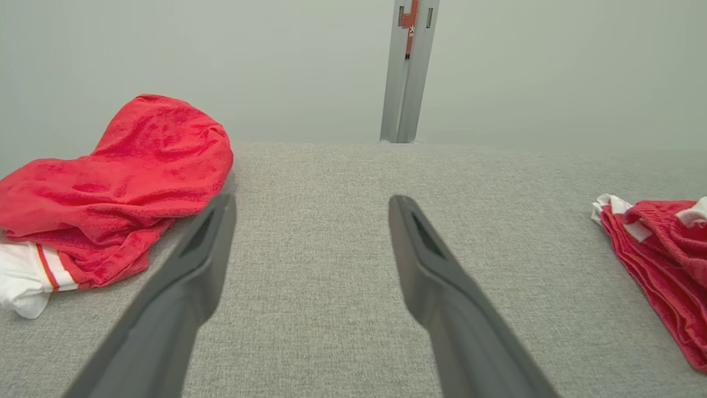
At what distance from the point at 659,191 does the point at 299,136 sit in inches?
22.59

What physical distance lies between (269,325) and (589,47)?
32.69 inches

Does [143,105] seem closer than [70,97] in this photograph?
Yes

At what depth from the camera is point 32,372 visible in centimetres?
19.4

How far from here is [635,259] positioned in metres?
0.304

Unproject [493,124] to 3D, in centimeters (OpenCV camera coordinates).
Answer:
(28.9, -15.6, 84.6)

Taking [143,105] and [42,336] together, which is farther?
[143,105]

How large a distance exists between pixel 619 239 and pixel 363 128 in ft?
1.797

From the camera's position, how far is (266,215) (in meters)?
0.328

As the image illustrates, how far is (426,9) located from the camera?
70.7cm

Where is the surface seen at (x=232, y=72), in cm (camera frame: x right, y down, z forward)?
(-23.1, -24.2, 70.8)

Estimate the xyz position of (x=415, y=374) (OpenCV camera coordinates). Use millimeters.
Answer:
(34, 97, 222)

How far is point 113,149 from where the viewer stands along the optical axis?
31.8 cm

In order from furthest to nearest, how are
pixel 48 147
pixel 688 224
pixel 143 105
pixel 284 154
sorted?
pixel 48 147 > pixel 284 154 > pixel 143 105 > pixel 688 224

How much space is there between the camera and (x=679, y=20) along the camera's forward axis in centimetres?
78.0

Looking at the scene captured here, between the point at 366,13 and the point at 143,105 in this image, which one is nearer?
the point at 143,105

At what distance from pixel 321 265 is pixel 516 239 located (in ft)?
0.523

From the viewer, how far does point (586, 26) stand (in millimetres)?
761

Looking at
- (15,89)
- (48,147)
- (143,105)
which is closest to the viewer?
(143,105)

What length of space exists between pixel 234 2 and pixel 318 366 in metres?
0.644

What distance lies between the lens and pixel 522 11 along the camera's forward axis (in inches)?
28.73

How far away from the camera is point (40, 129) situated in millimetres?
699

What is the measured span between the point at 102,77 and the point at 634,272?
0.826 metres
